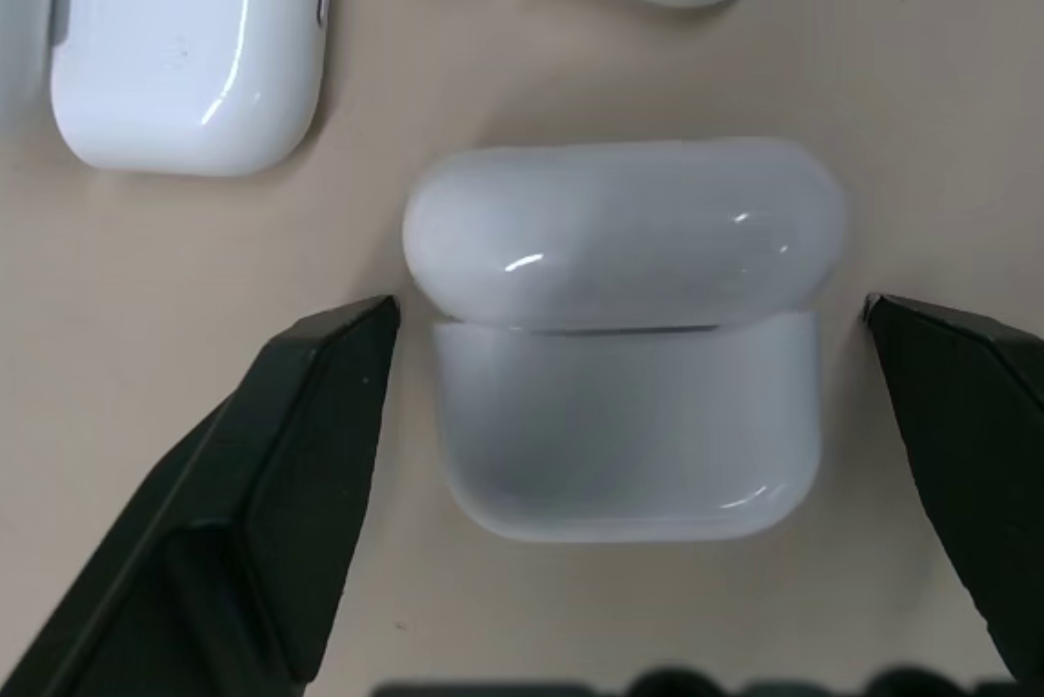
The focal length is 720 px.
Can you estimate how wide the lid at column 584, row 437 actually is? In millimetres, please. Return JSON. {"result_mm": 25}
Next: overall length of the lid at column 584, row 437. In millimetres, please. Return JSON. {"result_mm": 45}
